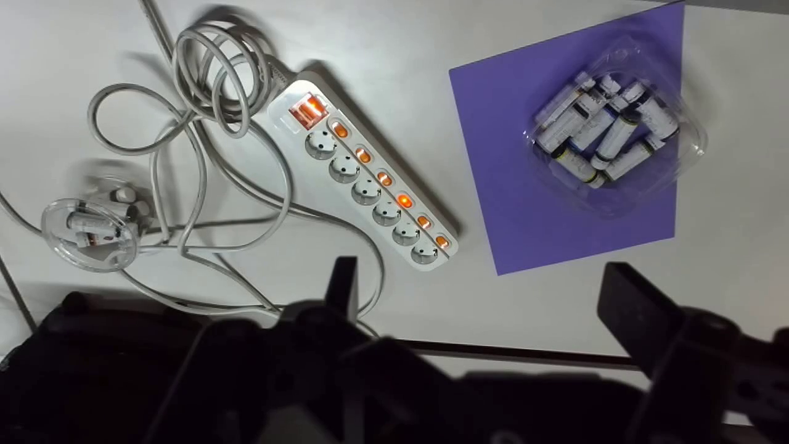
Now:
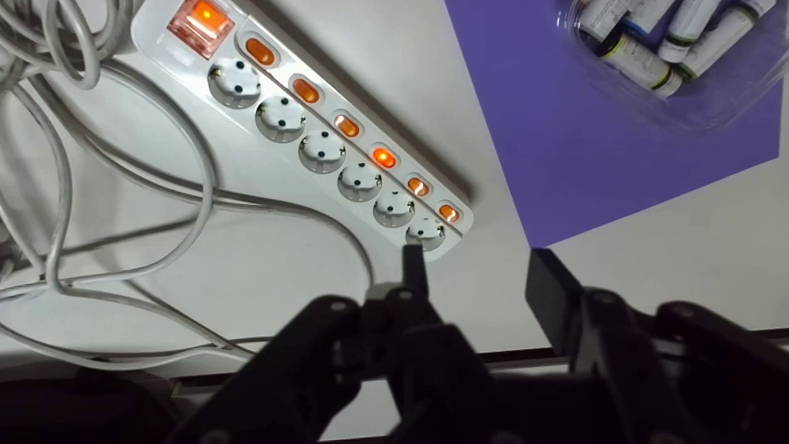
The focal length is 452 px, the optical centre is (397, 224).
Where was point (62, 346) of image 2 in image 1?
[158, 291]
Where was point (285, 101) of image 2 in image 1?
[348, 157]
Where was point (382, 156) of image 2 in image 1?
[404, 200]
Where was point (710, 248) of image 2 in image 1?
hidden
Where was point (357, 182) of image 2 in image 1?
[385, 212]
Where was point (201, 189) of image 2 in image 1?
[282, 201]
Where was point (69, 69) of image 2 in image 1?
[223, 122]
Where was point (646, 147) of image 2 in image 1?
[583, 217]
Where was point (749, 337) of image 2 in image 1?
on the gripper
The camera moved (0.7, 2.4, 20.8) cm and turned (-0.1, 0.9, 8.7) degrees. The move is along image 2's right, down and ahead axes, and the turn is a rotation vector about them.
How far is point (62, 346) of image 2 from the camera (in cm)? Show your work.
Match in image 1: (158, 291)
Lens distortion: small
Without the rotation = (158, 291) rotated by (0.1, -0.9, -8.7) degrees = (162, 327)
Parallax in x = 162 - 62 = 100 px
Pixels from centre = 162 - 397 = -235 px
Depth = (focal length · move right - pixels from centre · move ahead) / parallax = (452 · 0.7 - (-235) · 20.8) / 100 = (316.4 - (-4888)) / 100 = 5204.4 / 100 = 52.0 cm
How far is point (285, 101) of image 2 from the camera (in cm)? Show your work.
Match in image 1: (348, 157)
Lens distortion: small
Without the rotation = (348, 157) rotated by (0.1, -0.9, -8.7) degrees = (331, 165)
Parallax in y = 165 - 101 = 64 px
Pixels from centre = 165 - 224 = -59 px
Depth = (focal length · move down - pixels from centre · move ahead) / parallax = (452 · 2.4 - (-59) · 20.8) / 64 = (1084.8 - (-1227.2)) / 64 = 2312 / 64 = 36.1 cm
